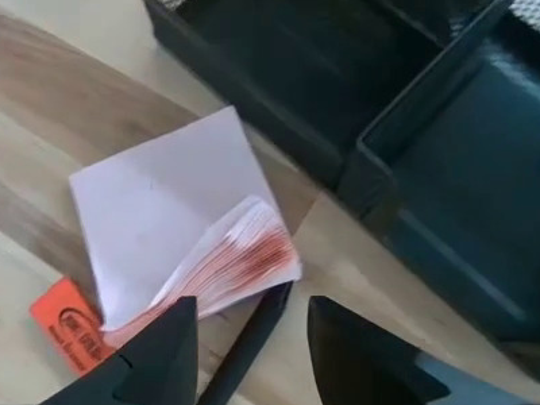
With 6 centimetres more along my pointing direction, would I still be short of the black pen located at [230, 365]? Reply YES or NO.
NO.
How far must I translate sideways so my jaws align with the black pen located at [230, 365]? Report lengths in cm.
0.6 to the left
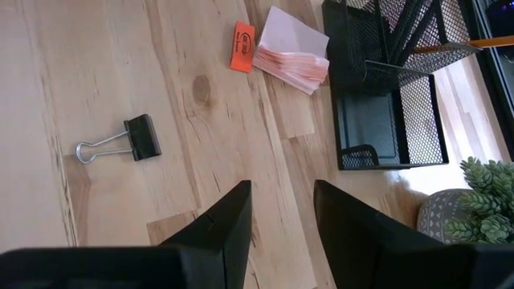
With 10 centimetres more along my pointing direction, would I still be short of the black organizer located at [392, 104]? Reply YES or NO.
YES.
How far must I translate sideways so my jaws align with the black binder clip located at [138, 138]? Report lengths in cm.
10.5 to the left
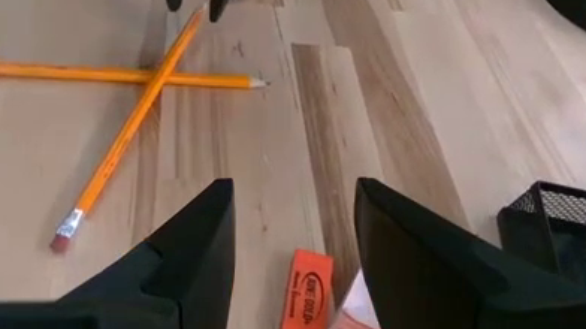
With 10 centimetres more along my pointing direction, would I still be short of the small orange block? Reply YES or NO.
NO.
How far must I translate sideways so my jaws align with the small orange block? Report lengths in cm.
1.1 to the right
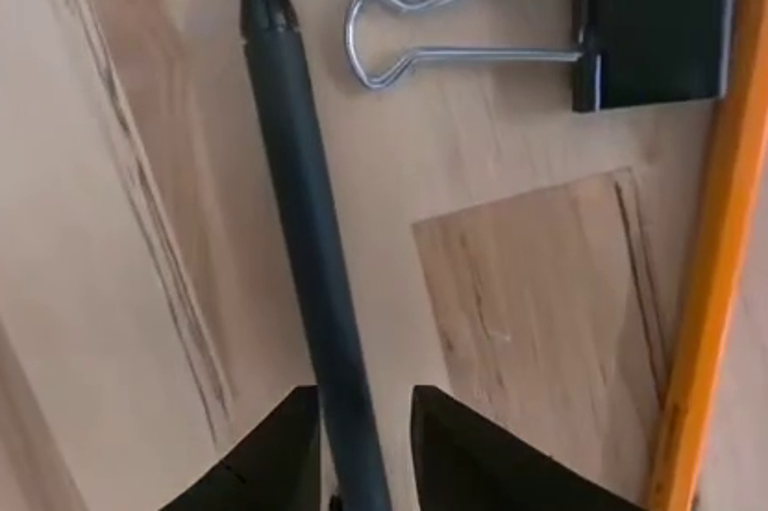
How far must I translate sideways so my jaws align with the orange pencil? Report lengths in cm.
5.8 to the right
